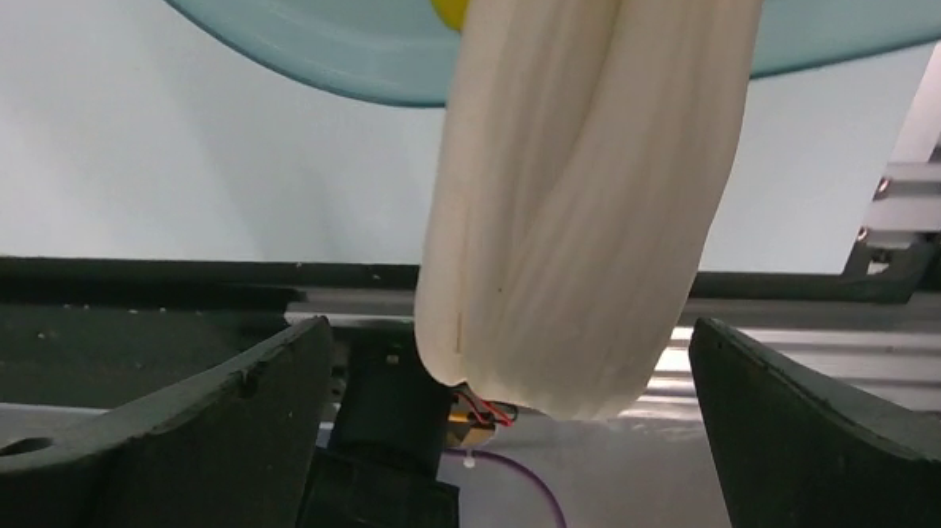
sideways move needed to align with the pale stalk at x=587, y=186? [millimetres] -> Around 14 millimetres to the right.
